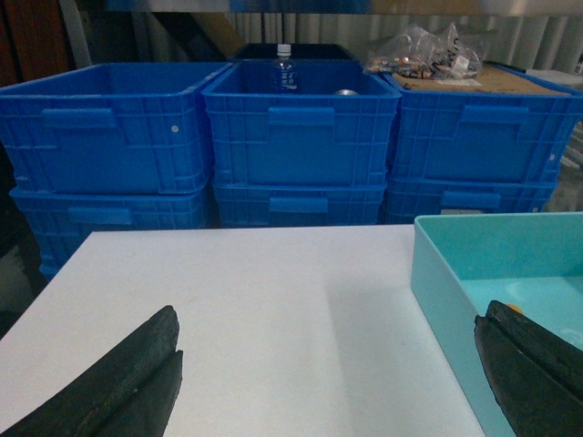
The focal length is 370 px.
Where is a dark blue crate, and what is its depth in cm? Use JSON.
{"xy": [246, 207], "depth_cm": 67.4}
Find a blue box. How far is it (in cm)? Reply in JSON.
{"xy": [312, 137], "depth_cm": 60.6}
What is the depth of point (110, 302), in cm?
47.1
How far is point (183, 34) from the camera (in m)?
1.285
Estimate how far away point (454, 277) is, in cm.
35.2
